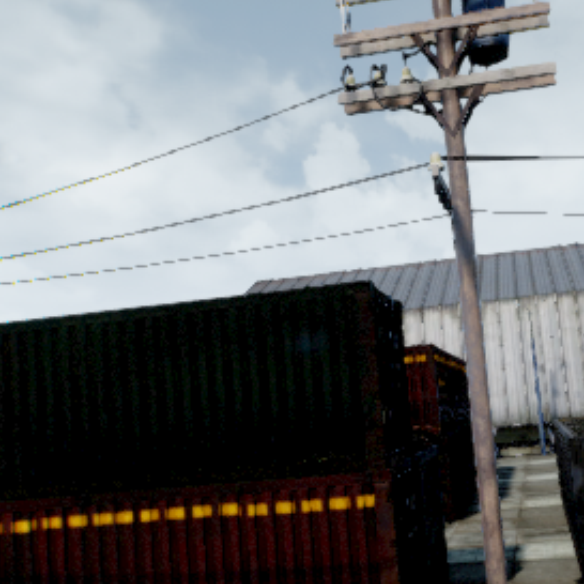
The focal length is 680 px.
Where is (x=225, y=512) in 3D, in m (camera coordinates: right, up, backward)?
(-0.97, -3.56, -11.27)

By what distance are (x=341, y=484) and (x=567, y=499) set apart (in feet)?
35.4

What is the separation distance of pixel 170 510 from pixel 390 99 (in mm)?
7490

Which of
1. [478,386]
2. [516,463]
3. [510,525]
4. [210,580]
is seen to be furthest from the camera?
[516,463]

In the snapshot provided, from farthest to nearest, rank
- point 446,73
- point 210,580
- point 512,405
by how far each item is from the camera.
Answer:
point 512,405, point 210,580, point 446,73

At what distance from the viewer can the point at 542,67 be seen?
7011 millimetres

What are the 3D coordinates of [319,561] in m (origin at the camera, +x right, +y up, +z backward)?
(0.48, -4.23, -10.61)

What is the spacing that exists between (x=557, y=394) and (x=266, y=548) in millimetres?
39322

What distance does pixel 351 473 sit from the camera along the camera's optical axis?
1052 centimetres

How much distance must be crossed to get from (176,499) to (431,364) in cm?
1259

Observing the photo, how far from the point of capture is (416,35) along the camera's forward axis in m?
7.61

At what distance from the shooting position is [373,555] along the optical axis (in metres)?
10.3

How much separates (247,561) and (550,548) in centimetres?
912

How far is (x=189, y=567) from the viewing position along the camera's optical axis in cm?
1133

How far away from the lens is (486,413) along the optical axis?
22.1ft

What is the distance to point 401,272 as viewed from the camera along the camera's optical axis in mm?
61497

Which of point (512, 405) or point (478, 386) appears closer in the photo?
point (478, 386)

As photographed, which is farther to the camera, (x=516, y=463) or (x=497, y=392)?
(x=497, y=392)

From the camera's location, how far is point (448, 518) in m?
21.6

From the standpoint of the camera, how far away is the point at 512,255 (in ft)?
195

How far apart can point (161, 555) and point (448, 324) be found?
4097 cm

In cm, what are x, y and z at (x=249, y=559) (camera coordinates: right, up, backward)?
(-61, -426, -1101)

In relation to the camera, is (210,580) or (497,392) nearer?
(210,580)
